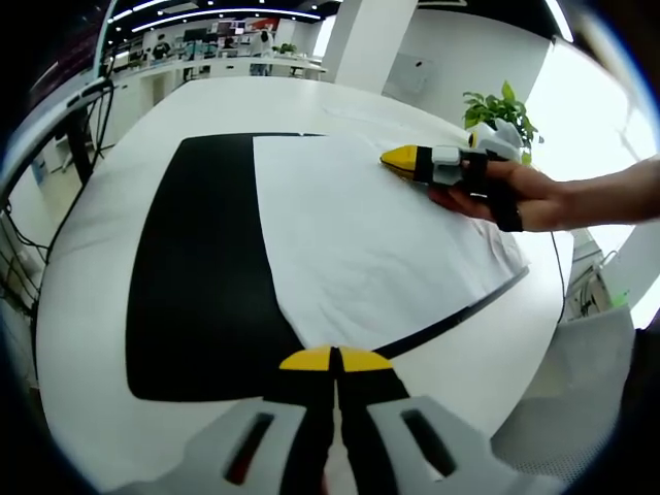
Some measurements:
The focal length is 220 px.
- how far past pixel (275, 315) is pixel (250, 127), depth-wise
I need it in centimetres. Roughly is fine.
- 16cm
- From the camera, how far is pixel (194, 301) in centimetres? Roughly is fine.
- 12cm
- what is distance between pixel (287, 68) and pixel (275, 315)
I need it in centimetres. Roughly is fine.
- 527cm
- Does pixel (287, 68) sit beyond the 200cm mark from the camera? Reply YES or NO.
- YES
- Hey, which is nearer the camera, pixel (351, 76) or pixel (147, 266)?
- pixel (147, 266)
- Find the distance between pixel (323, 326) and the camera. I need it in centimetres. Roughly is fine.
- 13cm
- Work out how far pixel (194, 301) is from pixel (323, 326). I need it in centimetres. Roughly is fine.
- 9cm
